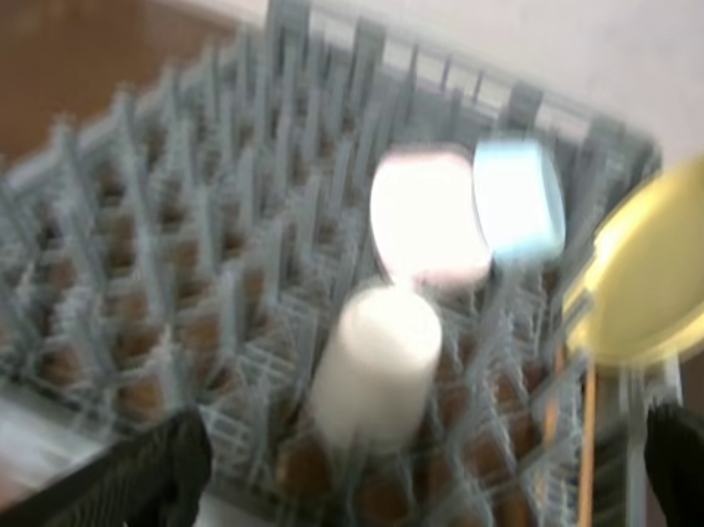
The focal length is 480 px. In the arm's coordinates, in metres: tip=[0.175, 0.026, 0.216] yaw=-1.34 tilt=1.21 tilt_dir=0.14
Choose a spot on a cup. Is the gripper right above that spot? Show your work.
Cup: at (374, 364)
Spot straight below the gripper: below the picture
Offset right in the picture ≈ 0.009 m
Offset up in the picture ≈ 0.084 m
Picture right, in the arm's axes = (cos(yaw), sin(yaw)) = (cos(-1.34), sin(-1.34)) = (0.229, -0.973)
Picture up, in the arm's axes = (-sin(yaw), cos(yaw)) = (0.973, 0.229)
Move = offset right × picture right + offset up × picture up = 0.009 × (0.229, -0.973) + 0.084 × (0.973, 0.229) = (0.084, 0.010) m
Target = tip + move = (0.175, 0.026) + (0.084, 0.010) = (0.259, 0.036) m
Length of the move = √(0.084² + 0.010²) = 0.085 m
Lined up (within 0.02 m)? 0.085 ≥ 0.02, so no
